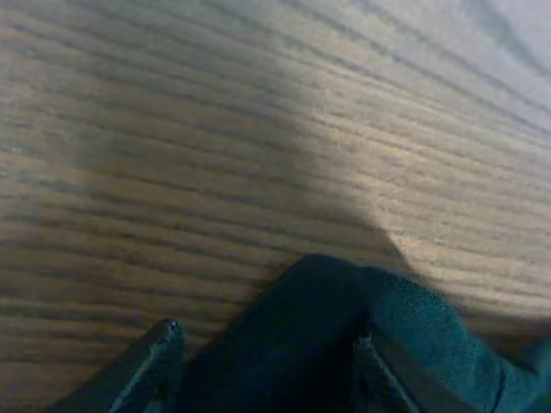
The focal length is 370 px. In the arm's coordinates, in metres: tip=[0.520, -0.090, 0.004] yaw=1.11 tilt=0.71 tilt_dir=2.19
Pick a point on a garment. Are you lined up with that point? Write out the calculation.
Garment: pixel (393, 365)
Spot straight below the gripper: (247, 333)
Gap right in the picture: about 0.013 m
Gap up in the picture: about 0.000 m
Picture right, in the arm's axes = (cos(yaw), sin(yaw)) = (cos(1.11), sin(1.11)) = (0.445, 0.896)
Picture up, in the arm's axes = (-sin(yaw), cos(yaw)) = (-0.896, 0.445)
Move = gap right * picture right + gap up * picture up = 0.013 * (0.445, 0.896) + 0.000 * (-0.896, 0.445) = (0.006, 0.012) m
New position = tip + move = (0.520, -0.090) + (0.006, 0.012) = (0.526, -0.078) m
Length of the move = sqrt(0.006^2 + 0.012^2) = 0.013 m
Lined up (within 0.02 m)? 0.013 < 0.02, so yes
